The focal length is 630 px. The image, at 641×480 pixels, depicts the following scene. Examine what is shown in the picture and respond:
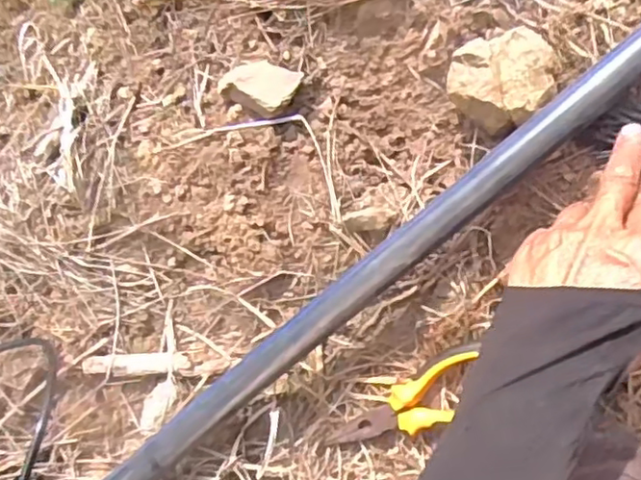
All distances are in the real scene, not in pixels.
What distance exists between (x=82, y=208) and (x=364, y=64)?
275 mm

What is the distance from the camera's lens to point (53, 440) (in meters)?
0.52

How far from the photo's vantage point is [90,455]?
0.52m

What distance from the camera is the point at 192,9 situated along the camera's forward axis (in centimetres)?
58.9

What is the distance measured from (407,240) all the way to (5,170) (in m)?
0.43

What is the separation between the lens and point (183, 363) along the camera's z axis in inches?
20.04

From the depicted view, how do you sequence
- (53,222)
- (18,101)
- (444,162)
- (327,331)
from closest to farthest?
(327,331)
(444,162)
(53,222)
(18,101)

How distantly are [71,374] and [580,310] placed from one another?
1.346 feet

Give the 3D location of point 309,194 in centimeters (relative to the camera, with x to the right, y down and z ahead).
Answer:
(-0.9, -3.5, 49.1)

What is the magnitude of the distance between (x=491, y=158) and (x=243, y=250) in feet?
0.66

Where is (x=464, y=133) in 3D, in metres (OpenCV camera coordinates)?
(0.109, -0.081, 0.474)

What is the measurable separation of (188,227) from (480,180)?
23.7 cm

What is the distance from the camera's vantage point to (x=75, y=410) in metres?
0.53

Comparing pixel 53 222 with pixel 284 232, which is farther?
pixel 53 222

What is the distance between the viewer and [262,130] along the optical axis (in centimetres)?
49.9

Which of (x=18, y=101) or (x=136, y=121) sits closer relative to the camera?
(x=136, y=121)

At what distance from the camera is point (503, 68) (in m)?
0.43

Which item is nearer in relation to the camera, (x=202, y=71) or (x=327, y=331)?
(x=327, y=331)

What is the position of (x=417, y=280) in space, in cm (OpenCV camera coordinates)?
(7.3, 3.0, 47.4)

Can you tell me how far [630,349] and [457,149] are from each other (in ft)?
0.69

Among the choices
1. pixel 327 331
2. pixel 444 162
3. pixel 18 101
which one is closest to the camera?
pixel 327 331

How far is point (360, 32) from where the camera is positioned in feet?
1.66

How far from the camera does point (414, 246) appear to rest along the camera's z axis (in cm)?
41.2
